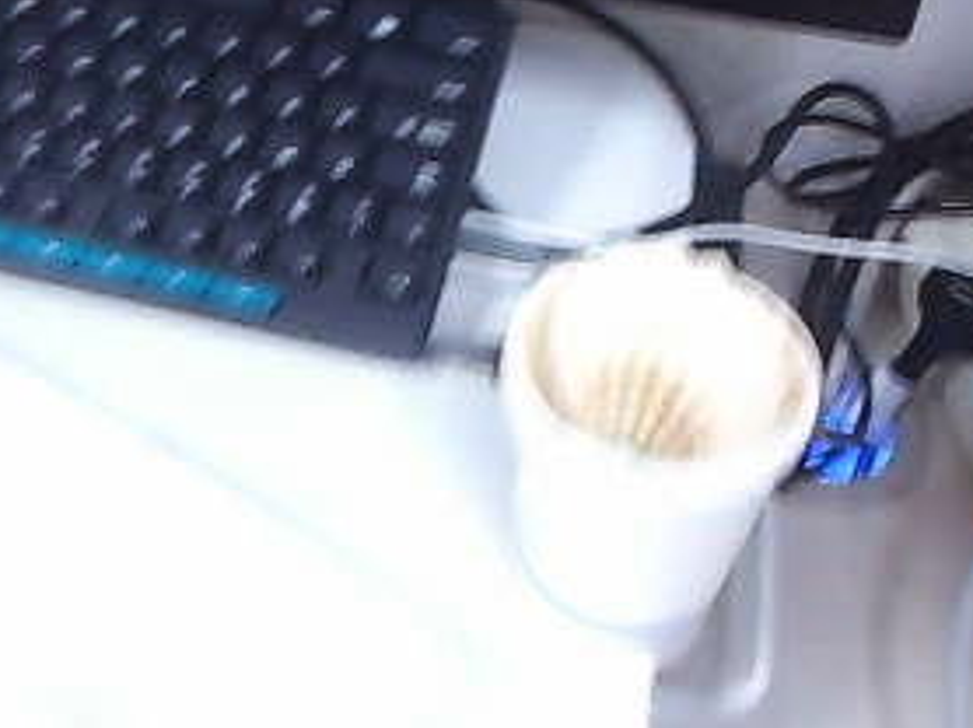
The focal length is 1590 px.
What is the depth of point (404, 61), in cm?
54.8
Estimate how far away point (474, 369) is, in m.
0.502
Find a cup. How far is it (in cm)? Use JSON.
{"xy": [659, 376], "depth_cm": 40.3}
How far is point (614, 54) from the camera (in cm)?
62.0
